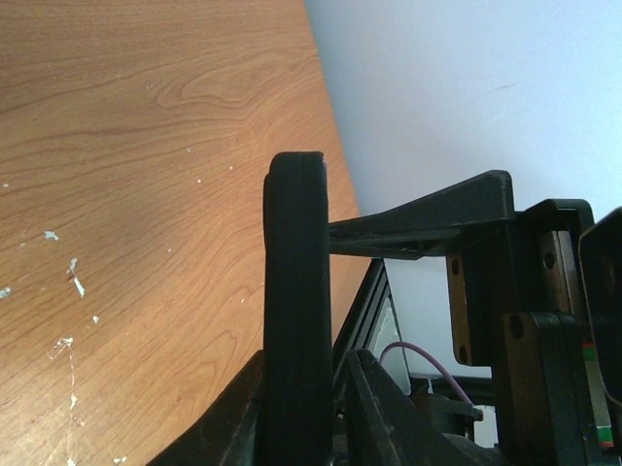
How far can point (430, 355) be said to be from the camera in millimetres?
712

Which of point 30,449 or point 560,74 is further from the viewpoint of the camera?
point 560,74

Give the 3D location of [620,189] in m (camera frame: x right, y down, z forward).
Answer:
(0.410, -0.058, 0.493)

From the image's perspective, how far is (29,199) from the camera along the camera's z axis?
176 millimetres

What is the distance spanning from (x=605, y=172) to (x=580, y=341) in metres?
0.490

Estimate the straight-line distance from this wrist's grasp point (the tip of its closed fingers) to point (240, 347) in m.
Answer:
0.225

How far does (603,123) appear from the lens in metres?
0.467

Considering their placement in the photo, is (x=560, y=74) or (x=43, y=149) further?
(x=560, y=74)

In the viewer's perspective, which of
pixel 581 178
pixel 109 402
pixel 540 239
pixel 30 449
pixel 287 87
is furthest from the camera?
pixel 581 178

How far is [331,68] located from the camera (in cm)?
54.9

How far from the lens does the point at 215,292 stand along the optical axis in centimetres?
28.5

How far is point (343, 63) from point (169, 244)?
1.341 feet

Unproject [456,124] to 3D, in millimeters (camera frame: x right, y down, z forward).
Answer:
(207, -153, 527)

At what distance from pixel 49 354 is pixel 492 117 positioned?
1.772ft

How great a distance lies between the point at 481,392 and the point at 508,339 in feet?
2.135

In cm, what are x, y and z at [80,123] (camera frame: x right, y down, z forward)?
(-12.2, -5.9, 20.2)

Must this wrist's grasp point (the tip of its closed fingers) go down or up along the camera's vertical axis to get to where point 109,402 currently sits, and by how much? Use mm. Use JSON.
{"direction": "down", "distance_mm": 55}

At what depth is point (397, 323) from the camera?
0.723 meters

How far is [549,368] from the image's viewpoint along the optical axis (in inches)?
4.66

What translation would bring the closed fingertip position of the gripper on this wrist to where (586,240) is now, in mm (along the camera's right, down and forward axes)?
(81, -33, 16)

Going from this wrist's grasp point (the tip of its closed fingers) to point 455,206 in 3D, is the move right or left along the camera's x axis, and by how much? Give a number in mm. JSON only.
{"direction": "right", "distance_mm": 52}

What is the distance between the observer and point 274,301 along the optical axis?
68 millimetres

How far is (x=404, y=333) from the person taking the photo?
733 mm

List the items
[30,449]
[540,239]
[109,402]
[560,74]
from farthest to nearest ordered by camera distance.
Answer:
[560,74] → [109,402] → [30,449] → [540,239]

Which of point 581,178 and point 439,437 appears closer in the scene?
point 439,437

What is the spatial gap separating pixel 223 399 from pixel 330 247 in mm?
93

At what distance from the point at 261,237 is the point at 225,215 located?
0.053 meters
